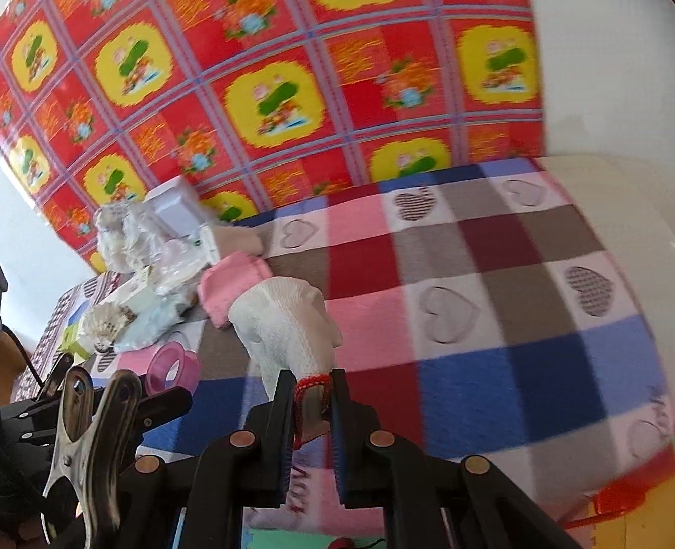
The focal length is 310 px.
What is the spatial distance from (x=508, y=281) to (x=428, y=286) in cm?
7.7

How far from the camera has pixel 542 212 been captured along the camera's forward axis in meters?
0.294

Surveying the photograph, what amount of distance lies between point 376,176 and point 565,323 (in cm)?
30.8

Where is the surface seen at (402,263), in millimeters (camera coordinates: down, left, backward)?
(-12, -64, -303)

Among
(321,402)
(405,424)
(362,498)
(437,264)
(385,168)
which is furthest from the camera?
(385,168)

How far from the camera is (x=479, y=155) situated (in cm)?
38.5

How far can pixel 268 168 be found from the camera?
40.8cm

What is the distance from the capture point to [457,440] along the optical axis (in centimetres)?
17.8

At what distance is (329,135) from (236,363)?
296 millimetres

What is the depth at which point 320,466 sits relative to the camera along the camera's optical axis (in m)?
0.192

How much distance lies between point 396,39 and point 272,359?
35.7cm

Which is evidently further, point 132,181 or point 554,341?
point 132,181

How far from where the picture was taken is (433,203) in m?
0.352

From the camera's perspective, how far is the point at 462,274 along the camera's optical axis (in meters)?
0.272

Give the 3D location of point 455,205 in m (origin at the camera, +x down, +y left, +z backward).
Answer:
(-0.082, -0.139, -0.340)

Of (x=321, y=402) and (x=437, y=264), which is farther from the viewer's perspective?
(x=437, y=264)

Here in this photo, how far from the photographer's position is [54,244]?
1.528ft

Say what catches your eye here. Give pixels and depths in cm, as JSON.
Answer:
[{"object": "white knit glove", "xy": [289, 324], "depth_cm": 13.0}]
